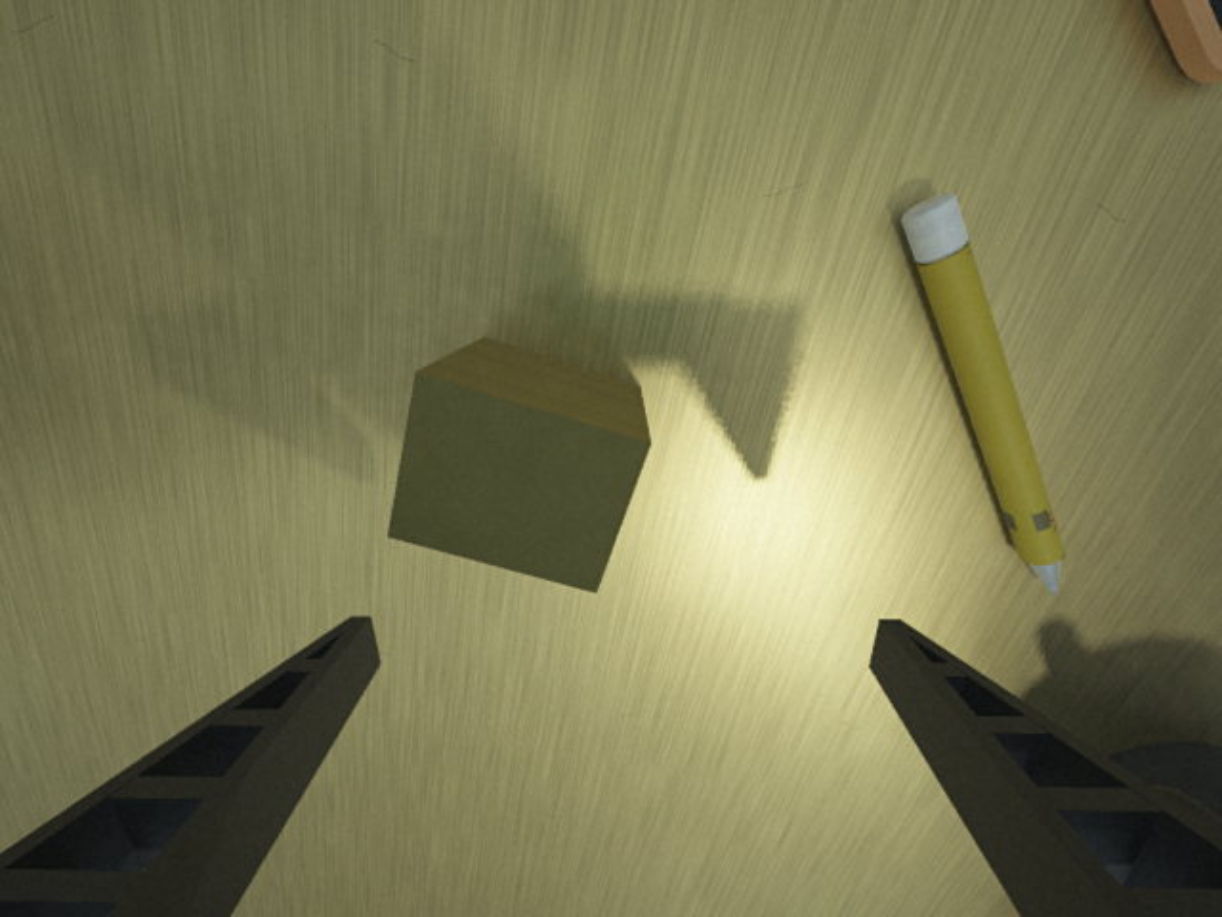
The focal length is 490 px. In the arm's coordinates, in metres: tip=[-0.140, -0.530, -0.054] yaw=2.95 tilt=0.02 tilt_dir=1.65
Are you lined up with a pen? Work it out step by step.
Pen: pixel (984, 379)
Spot straight below the gripper: (621, 531)
Offset right in the image ≈ 0.086 m
Offset up in the image ≈ 0.047 m
Image right, in the arm's axes = (cos(yaw), sin(yaw)) = (cos(2.95), sin(2.95)) = (-0.982, 0.190)
Image up, in the arm's axes = (-sin(yaw), cos(yaw)) = (-0.190, -0.982)
Move = offset right × image right + offset up × image up = 0.086 × (-0.982, 0.190) + 0.047 × (-0.190, -0.982) = (-0.093, -0.030) m
New position = tip + move = (-0.140, -0.530) + (-0.093, -0.030) = (-0.233, -0.560) m
Distance to move = √((-0.093)² + (-0.030)²) = 0.098 m
Lined up (within 0.02 m)? 0.098 ≥ 0.02, so no
